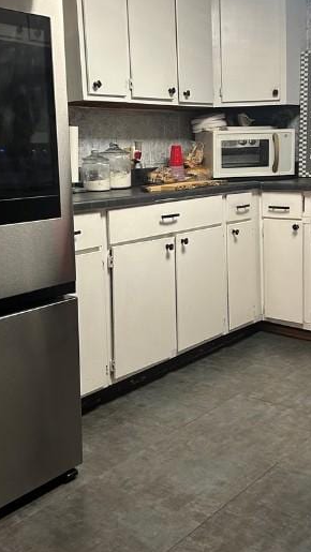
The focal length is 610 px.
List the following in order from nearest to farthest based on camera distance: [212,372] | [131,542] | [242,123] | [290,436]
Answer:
[131,542]
[290,436]
[212,372]
[242,123]

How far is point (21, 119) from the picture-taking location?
74.4 inches

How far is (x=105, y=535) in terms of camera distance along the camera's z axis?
1914mm

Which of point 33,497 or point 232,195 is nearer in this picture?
point 33,497

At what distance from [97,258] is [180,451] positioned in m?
0.87

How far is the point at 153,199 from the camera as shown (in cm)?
294

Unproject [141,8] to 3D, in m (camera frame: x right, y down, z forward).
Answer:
(-0.08, -1.41, 3.16)

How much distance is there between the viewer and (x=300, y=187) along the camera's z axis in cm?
346

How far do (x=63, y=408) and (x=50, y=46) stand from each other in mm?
1216

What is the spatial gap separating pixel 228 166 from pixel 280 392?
4.94 feet

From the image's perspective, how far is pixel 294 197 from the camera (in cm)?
354

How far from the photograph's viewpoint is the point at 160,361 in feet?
10.2

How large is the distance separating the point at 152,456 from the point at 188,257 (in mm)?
1135

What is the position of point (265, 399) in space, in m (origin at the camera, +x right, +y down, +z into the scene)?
(0.51, 0.57, 2.86)

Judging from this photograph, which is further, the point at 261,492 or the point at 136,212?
the point at 136,212

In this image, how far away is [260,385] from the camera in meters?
3.03

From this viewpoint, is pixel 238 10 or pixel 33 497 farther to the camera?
pixel 238 10

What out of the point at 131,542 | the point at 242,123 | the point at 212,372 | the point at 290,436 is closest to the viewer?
the point at 131,542

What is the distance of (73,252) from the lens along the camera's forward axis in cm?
212

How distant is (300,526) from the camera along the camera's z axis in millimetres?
1928

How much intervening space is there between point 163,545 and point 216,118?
270 centimetres

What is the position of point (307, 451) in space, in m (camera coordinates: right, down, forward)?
(0.58, 0.67, 2.37)

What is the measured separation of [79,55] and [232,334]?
1.83m
